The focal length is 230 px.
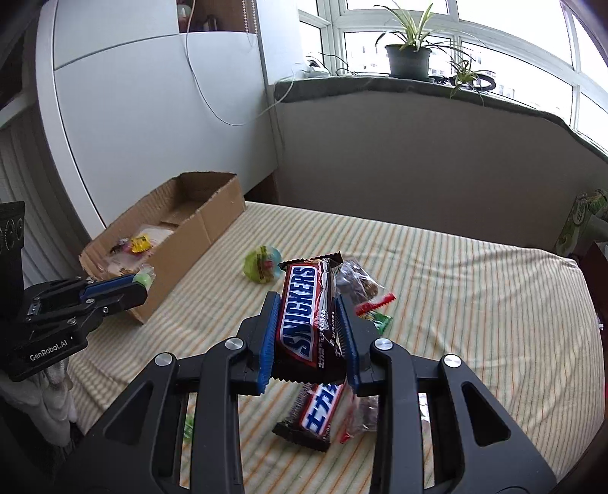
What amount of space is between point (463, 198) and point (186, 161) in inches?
30.41

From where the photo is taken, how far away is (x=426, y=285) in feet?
0.738

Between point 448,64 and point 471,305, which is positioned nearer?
point 471,305

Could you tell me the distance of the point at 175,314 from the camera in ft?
0.749

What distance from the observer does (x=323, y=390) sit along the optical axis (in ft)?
0.469

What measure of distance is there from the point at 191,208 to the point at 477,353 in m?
0.475

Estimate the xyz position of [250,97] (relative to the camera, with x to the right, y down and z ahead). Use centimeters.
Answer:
(-16.9, -44.4, 61.6)

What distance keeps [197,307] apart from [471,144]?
71.4 centimetres

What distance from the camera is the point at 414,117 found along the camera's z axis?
20.71 inches

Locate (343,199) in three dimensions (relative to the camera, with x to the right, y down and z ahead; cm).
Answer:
(13.3, -14.2, 80.0)

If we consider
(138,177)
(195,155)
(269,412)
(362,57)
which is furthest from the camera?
(362,57)

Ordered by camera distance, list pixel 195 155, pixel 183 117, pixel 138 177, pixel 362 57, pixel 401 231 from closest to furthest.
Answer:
pixel 401 231 < pixel 138 177 < pixel 183 117 < pixel 195 155 < pixel 362 57

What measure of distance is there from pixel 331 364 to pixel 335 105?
0.695 meters

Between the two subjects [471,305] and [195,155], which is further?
[195,155]

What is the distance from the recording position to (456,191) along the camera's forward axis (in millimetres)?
587

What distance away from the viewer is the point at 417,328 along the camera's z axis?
0.190 metres

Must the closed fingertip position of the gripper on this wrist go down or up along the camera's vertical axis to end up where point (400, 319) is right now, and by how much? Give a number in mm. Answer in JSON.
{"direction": "down", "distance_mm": 39}

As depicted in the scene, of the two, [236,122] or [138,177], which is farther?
[236,122]

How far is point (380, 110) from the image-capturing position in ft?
1.833

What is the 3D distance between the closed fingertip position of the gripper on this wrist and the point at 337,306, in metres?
0.027

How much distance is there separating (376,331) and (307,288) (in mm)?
40

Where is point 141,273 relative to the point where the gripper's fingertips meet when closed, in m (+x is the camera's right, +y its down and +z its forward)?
(-0.132, -0.010, 0.024)

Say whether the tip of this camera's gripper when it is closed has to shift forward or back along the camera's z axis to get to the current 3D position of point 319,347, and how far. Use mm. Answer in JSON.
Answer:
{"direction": "back", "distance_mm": 40}

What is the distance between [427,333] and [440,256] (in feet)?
0.357

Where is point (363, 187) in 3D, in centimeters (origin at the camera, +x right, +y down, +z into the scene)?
(19.1, -17.2, 73.5)

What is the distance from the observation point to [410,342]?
180 mm

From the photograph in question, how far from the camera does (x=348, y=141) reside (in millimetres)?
662
